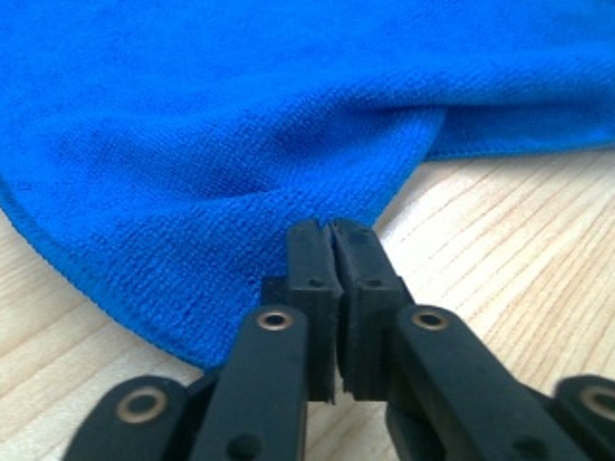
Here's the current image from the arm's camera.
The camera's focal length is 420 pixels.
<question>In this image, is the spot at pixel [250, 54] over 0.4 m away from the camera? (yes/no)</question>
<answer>No.</answer>
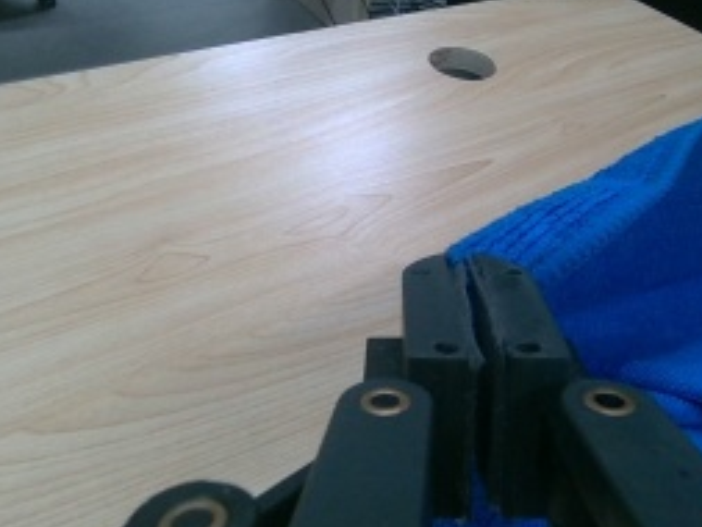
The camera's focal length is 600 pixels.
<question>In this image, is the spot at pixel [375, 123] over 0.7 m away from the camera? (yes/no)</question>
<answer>No.</answer>
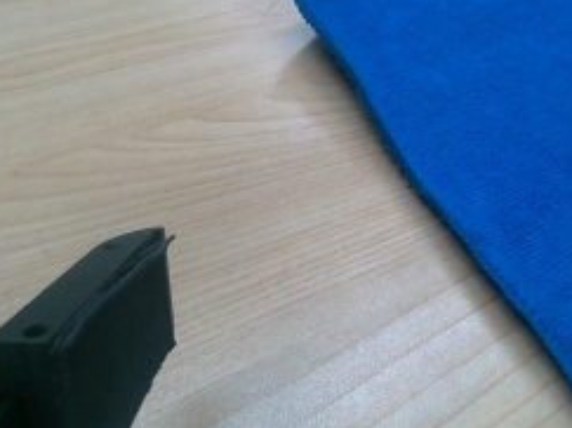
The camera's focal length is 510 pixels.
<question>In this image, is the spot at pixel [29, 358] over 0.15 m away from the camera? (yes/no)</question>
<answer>No.</answer>
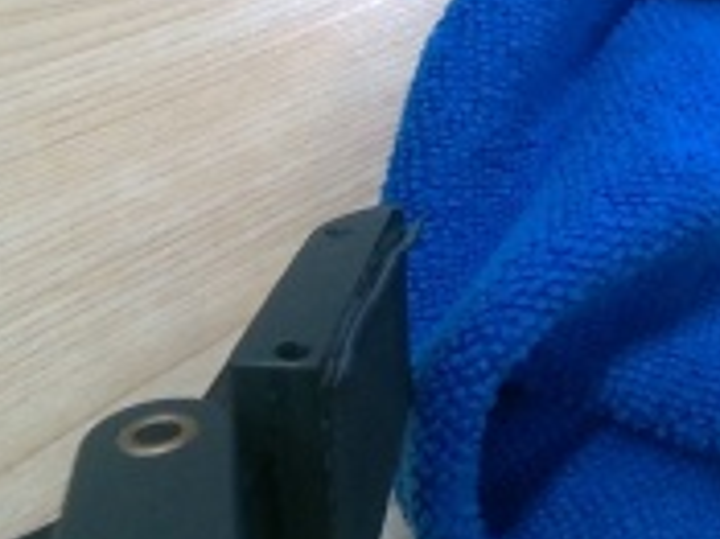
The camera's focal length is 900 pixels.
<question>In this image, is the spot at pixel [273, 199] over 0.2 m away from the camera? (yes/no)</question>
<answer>No.</answer>
